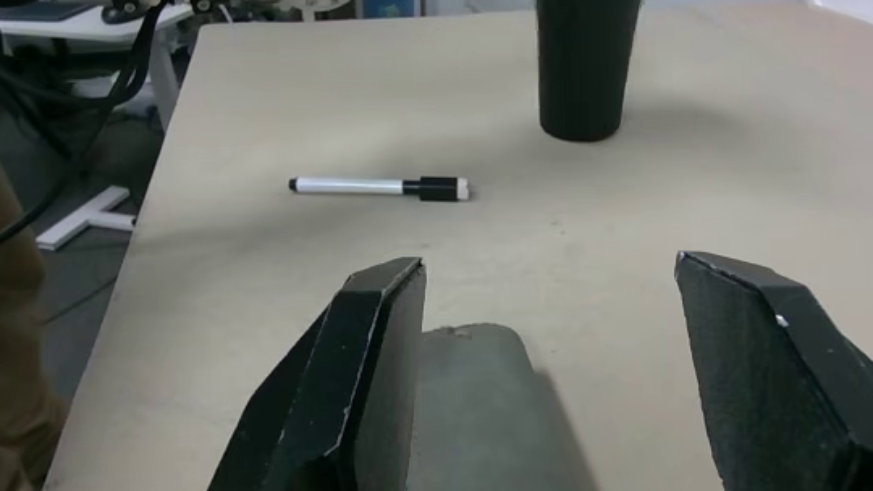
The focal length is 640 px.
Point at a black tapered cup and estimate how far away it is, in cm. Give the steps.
Position in the image: (589, 46)
Endpoints: (537, 48), (632, 43)
Apparent span = √((632 - 537)² + (48 - 43)²) = 95 px
Actual span ≈ 6.3 cm
Depth = focal length · actual span / apparent span = 640 · 6.3 / 95 = 42.4 cm
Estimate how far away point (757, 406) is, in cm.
7.5
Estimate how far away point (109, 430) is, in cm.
23.7
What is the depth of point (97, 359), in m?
0.268
